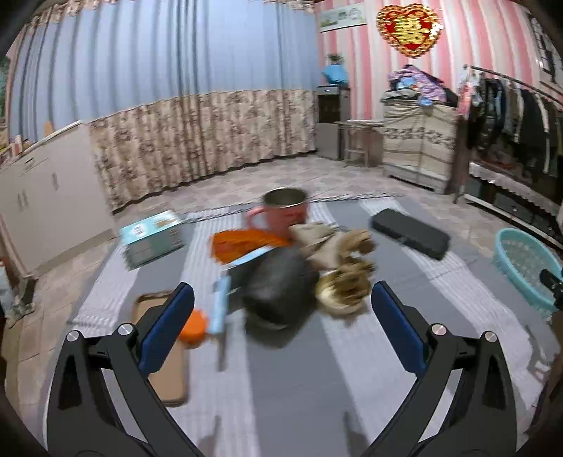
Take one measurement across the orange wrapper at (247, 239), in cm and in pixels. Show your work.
Real size ≈ 7.9 cm
Endpoints: (211, 251), (272, 232)
Apparent size = √((272 − 211)² + (251 − 232)²) = 64 px
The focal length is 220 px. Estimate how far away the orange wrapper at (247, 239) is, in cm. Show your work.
Distance = focal length × real size ÷ apparent size = 220 × 7.9 ÷ 64 = 27.2 cm
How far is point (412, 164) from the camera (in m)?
1.811
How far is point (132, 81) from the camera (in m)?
1.342
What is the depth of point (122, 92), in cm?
133.0
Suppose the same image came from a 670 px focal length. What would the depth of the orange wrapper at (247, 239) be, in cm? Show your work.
Distance = focal length × real size ÷ apparent size = 670 × 7.9 ÷ 64 = 82.7 cm
